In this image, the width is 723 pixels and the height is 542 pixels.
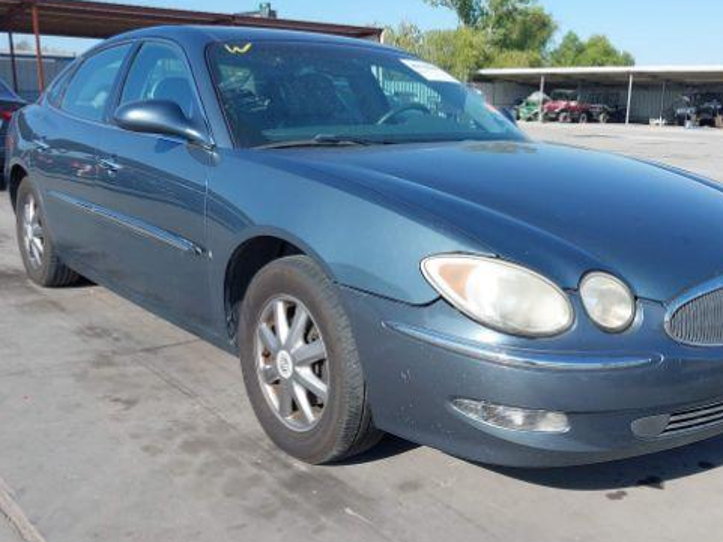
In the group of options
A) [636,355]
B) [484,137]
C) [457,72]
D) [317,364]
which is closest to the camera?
[636,355]

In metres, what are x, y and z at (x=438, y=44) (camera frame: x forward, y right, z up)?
(55.36, 5.29, 15.57)

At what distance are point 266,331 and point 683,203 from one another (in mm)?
1605

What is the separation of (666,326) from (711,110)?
45.1 meters

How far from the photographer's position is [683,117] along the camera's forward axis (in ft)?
140

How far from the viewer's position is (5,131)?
9297 millimetres

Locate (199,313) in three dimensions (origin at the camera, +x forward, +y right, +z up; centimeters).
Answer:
(338, -67, -18)

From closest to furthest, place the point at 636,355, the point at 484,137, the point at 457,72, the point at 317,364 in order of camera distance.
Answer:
the point at 636,355 < the point at 317,364 < the point at 484,137 < the point at 457,72

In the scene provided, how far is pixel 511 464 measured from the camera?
7.65 ft

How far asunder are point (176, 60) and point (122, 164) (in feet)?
1.77

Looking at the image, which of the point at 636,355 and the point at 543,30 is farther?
the point at 543,30

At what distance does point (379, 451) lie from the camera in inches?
117

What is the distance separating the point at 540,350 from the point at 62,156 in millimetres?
3258

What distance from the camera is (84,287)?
530cm

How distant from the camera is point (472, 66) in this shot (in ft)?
181

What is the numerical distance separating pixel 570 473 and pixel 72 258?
313 cm

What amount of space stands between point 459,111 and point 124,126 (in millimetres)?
1598

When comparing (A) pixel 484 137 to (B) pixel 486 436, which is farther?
(A) pixel 484 137

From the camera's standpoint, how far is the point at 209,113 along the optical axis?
10.8 feet

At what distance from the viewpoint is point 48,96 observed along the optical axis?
5.10 m

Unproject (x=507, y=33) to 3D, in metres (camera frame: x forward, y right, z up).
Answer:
(58.94, 10.73, 17.42)

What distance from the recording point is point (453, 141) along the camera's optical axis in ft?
11.8

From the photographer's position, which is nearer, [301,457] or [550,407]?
[550,407]
